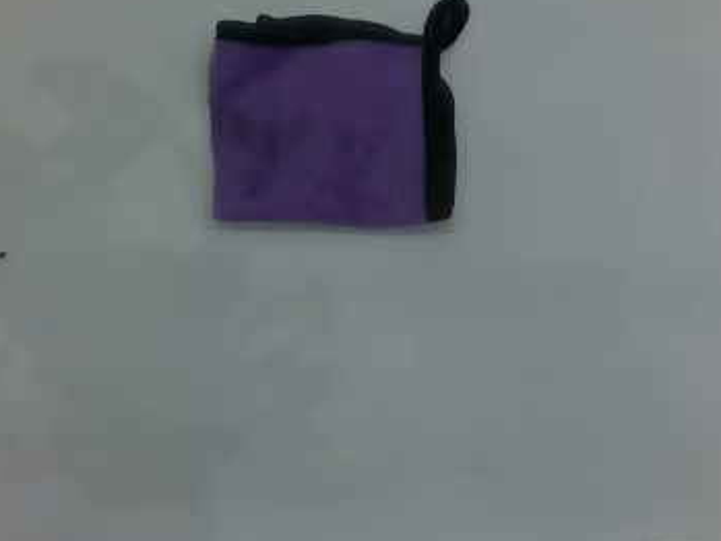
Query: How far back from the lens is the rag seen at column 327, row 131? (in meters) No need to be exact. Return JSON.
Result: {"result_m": 0.60}
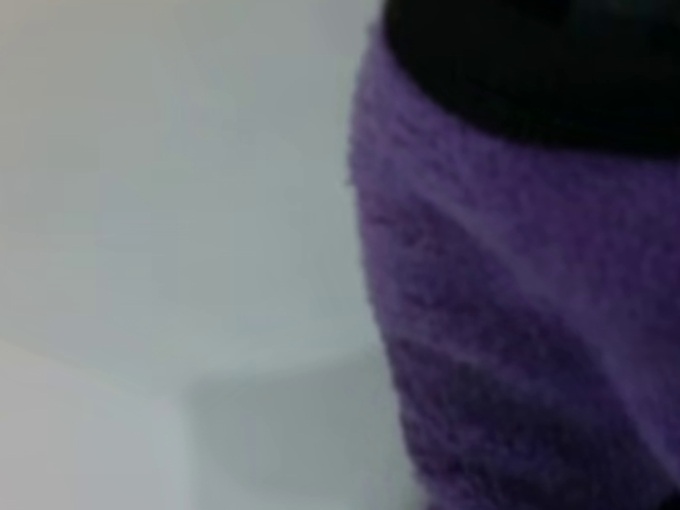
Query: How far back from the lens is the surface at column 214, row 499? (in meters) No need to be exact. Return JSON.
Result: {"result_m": 0.13}
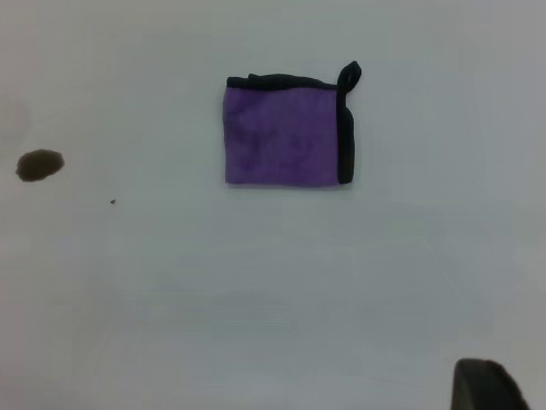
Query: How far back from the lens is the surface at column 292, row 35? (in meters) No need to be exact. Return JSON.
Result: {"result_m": 0.67}
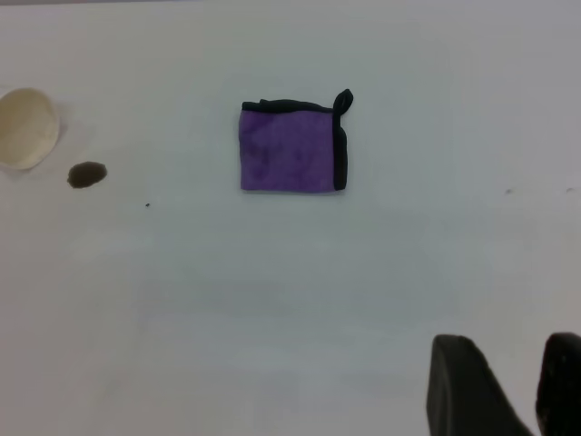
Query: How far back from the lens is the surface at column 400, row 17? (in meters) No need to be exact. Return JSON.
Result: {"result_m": 0.70}
